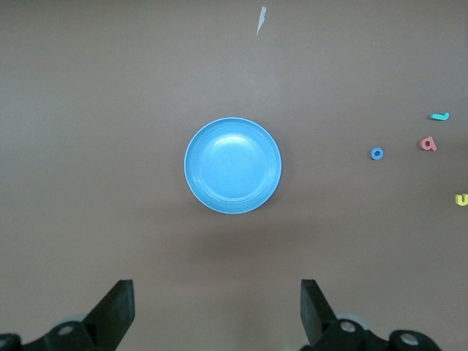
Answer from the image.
Tell me the distance from the viewpoint to the blue plate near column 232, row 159. Answer: Looks like 588mm.
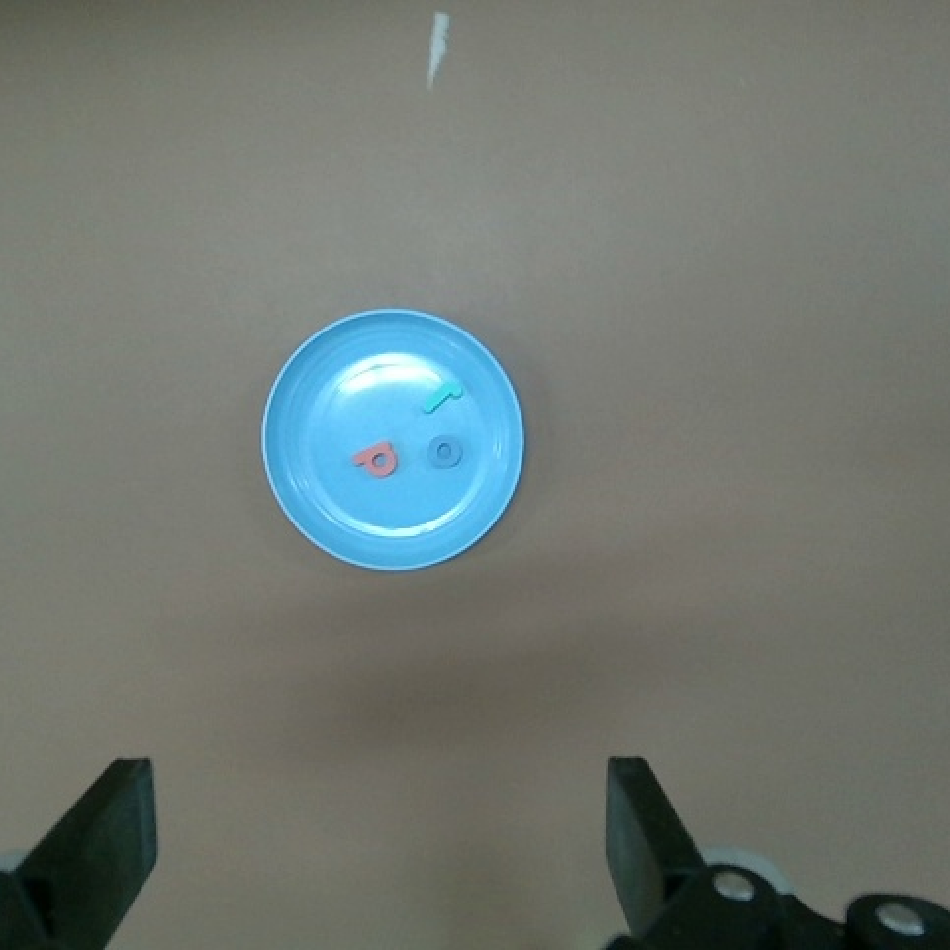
Tell me the distance from the viewpoint to the blue plate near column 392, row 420. Answer: Looks like 592mm.
